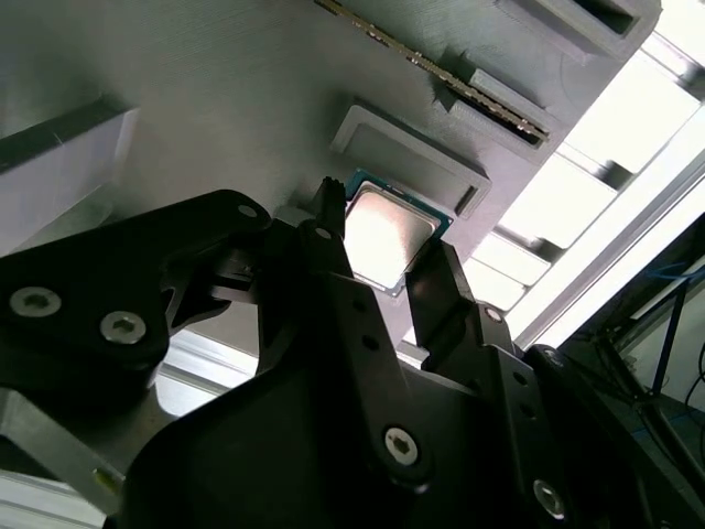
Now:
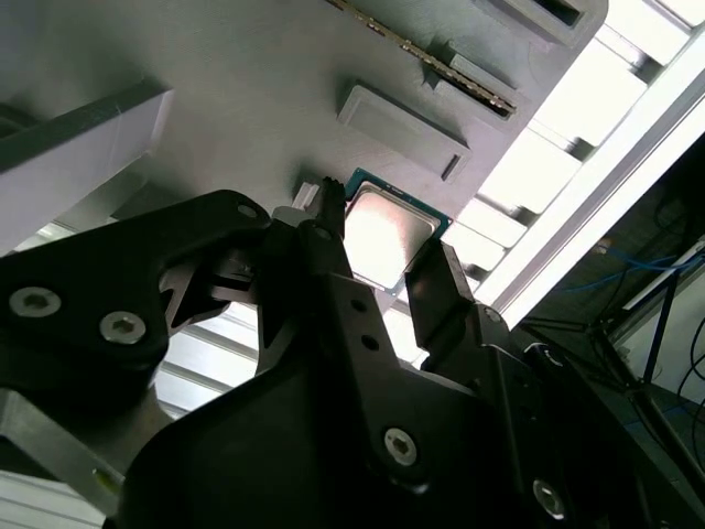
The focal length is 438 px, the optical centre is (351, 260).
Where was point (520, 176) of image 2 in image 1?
[545, 207]
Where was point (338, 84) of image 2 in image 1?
[332, 102]
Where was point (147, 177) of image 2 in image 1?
[111, 207]
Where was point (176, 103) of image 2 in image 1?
[141, 123]
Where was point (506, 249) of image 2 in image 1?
[526, 287]
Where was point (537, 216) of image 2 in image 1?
[562, 251]
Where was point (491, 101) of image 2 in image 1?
[519, 127]
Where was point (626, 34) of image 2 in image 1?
[676, 42]
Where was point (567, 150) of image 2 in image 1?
[599, 176]
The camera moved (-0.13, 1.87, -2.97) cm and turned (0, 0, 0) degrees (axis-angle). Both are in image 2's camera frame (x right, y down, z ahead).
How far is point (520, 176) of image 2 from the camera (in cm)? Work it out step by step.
In image 1: (545, 207)
Lens distortion: small
With the camera's turn undone = (545, 207) rotated by (0, 0, 0) degrees = (545, 207)
Shift in y = 207 − 176 = 31 px
Pixels from centre = 207 − 260 = -53 px
Depth = (focal length × move down − pixels from centre × move ahead) / shift = (438 × 1.87 − (-53) × (-2.97)) / 31 = (819.06 − 157.41) / 31 = 661.65 / 31 = 21.3 cm
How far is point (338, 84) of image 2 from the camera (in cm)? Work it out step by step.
In image 1: (332, 102)
Lens distortion: small
With the camera's turn undone = (332, 102) rotated by (0, 0, 0) degrees = (332, 102)
Shift in y = 102 − 84 = 18 px
Pixels from centre = 102 − 260 = -158 px
Depth = (focal length × move down − pixels from centre × move ahead) / shift = (438 × 1.87 − (-158) × (-2.97)) / 18 = (819.06 − 469.26) / 18 = 349.8 / 18 = 19.4 cm
